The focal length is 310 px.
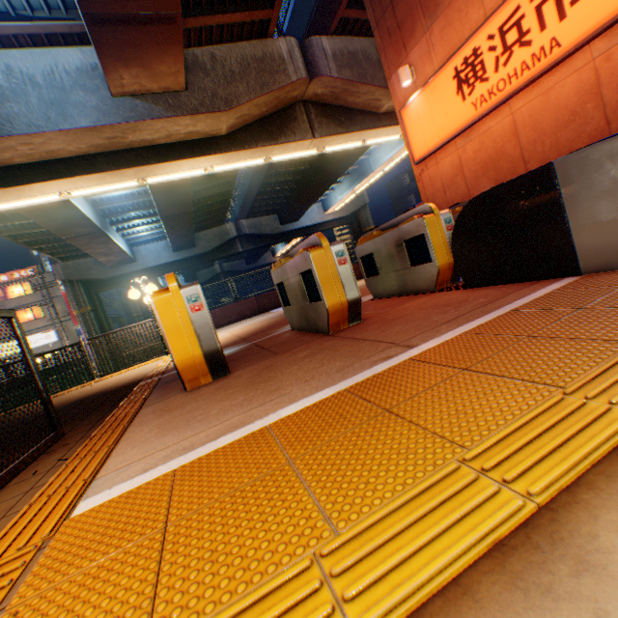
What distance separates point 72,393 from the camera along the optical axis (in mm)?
6918

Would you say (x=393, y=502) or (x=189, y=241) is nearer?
(x=393, y=502)

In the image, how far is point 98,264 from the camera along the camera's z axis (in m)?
27.6

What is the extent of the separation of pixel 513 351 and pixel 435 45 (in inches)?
373

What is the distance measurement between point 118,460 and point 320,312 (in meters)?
2.52

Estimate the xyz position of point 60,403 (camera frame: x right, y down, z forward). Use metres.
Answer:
(-4.74, 1.80, 5.89)

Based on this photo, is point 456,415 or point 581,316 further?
point 581,316

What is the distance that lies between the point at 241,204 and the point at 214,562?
1305 inches

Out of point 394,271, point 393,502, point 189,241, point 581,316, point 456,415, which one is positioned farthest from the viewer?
point 189,241

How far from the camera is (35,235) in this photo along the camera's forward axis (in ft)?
67.0

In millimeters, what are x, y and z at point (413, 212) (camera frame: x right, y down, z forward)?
(1543, -1415, 4551)

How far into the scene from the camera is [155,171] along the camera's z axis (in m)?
11.1

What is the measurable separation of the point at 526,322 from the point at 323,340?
2029 millimetres

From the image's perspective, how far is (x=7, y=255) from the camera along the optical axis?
57281mm

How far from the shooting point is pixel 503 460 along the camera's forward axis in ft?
2.96

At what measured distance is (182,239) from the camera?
87.1 ft

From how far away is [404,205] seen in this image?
45500 mm

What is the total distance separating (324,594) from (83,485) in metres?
1.65

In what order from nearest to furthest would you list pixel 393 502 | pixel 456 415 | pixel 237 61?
1. pixel 393 502
2. pixel 456 415
3. pixel 237 61

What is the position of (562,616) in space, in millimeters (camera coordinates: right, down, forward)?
(435, 527, 530)

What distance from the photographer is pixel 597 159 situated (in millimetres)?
2350

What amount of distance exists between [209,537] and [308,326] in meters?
3.55

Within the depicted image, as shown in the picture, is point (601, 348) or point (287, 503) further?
point (601, 348)
